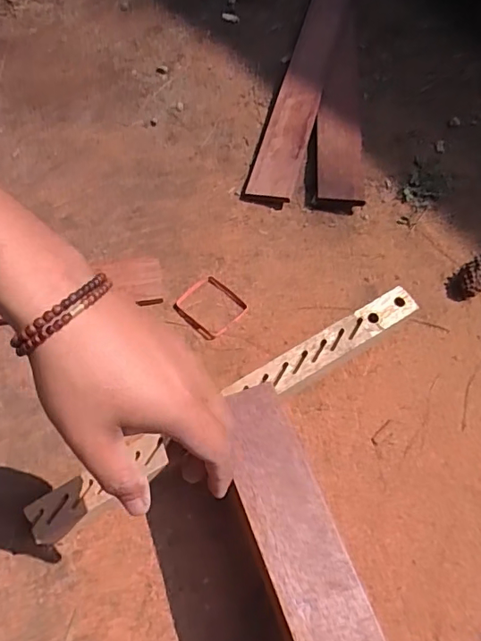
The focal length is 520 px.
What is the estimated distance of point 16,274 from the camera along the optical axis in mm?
239

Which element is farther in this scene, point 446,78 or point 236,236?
point 446,78

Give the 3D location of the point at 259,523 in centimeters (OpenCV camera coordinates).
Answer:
(1.5, 16.3, 42.1)

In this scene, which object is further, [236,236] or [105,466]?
[236,236]

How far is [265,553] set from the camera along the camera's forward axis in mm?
411

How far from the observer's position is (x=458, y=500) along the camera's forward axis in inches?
22.53

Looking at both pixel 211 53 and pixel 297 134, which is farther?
pixel 211 53

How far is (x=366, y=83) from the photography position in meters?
0.82

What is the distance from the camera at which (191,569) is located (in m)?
0.52

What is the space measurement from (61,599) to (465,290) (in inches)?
22.94

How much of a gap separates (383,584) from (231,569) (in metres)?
0.15

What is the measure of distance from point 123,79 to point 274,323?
45.9 cm

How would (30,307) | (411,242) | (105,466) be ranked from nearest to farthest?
(30,307)
(105,466)
(411,242)

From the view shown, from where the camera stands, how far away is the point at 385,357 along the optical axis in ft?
2.08

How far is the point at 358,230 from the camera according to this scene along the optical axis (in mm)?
712

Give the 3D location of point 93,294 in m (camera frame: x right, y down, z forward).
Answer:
(-0.074, -0.013, 0.257)

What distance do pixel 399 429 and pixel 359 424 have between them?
0.148ft

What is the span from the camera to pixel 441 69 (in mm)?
833

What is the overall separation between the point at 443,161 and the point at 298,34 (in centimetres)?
31.3

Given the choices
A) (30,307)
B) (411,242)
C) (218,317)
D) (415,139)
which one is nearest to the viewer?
(30,307)

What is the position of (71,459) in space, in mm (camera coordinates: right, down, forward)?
(-185, 151, 562)

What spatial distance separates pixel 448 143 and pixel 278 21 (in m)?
0.34

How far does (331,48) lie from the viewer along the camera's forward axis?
2.700ft
